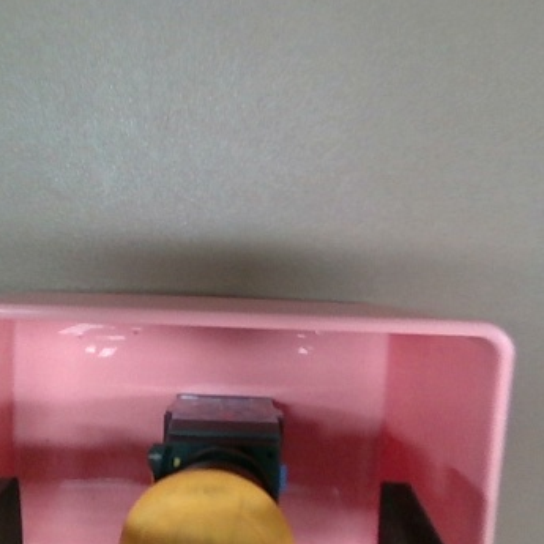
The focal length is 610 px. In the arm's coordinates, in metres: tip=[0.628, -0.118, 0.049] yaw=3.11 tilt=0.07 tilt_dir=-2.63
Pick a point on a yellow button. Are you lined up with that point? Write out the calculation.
Yellow button: pixel (207, 541)
Going straight down, the gripper lands at: (205, 497)
Offset right in the picture ~ 0.001 m
Offset up in the picture ~ 0.005 m, ignoring height (the point only appears below the landing spot because of the viewpoint)
Picture right, in the arm's axes = (cos(yaw), sin(yaw)) = (cos(3.11), sin(3.11)) = (-1.000, 0.032)
Picture up, in the arm's axes = (-sin(yaw), cos(yaw)) = (-0.032, -1.000)
Move = offset right * picture right + offset up * picture up = 0.001 * (-1.000, 0.032) + 0.005 * (-0.032, -1.000) = (-0.001, -0.005) m
Target = tip + move = (0.628, -0.118) + (-0.001, -0.005) = (0.627, -0.123) m
Length of the move = sqrt((-0.001)**2 + (-0.005)**2) = 0.005 m
Lined up (within 0.02 m)? 0.005 < 0.02, so yes
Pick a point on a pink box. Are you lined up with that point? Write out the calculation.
Pink box: pixel (43, 390)
Going straight down, the gripper lands at: (205, 497)
Offset right in the picture ~ -0.055 m
Offset up in the picture ~ 0.017 m
Picture right, in the arm's axes = (cos(yaw), sin(yaw)) = (cos(3.11), sin(3.11)) = (-1.000, 0.032)
Picture up, in the arm's axes = (-sin(yaw), cos(yaw)) = (-0.032, -1.000)
Move = offset right * picture right + offset up * picture up = -0.055 * (-1.000, 0.032) + 0.017 * (-0.032, -1.000) = (0.054, -0.019) m
Target = tip + move = (0.628, -0.118) + (0.054, -0.019) = (0.682, -0.137) m
Length of the move = sqrt(0.054**2 + (-0.019)**2) = 0.057 m
Lined up (within 0.02 m)? 0.057 >= 0.02, so no
